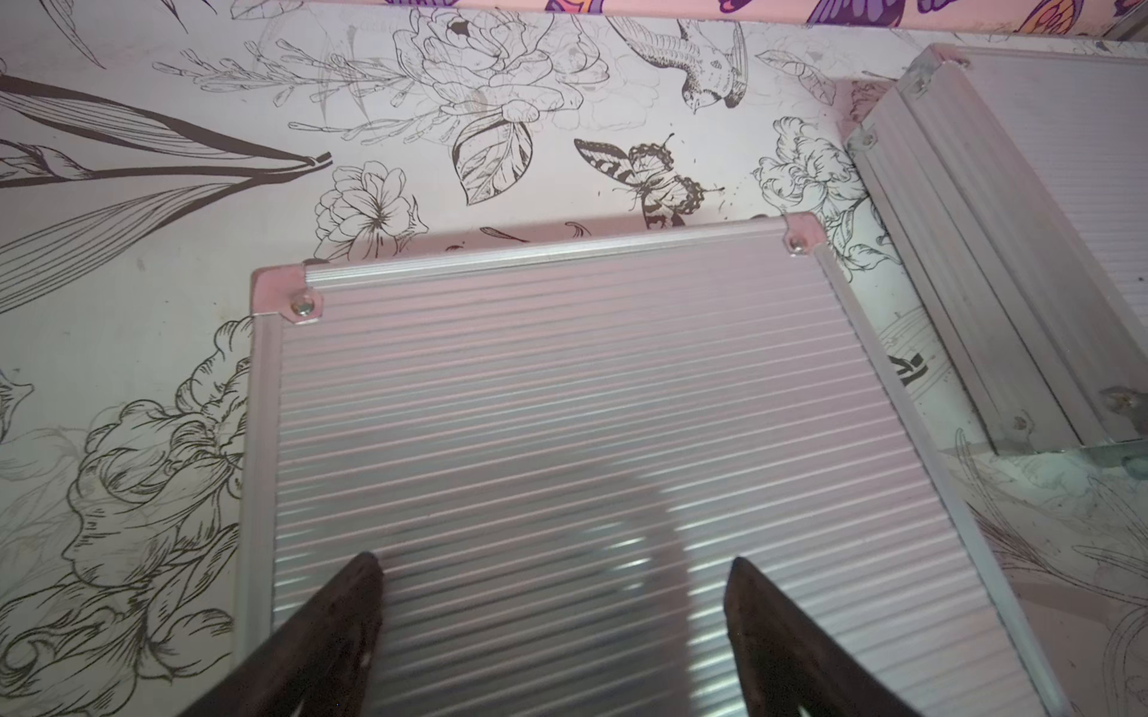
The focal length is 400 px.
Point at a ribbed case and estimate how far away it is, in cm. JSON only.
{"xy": [559, 422], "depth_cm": 11.7}
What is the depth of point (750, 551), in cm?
11.1
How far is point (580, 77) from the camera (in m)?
0.27
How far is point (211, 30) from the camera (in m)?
0.24
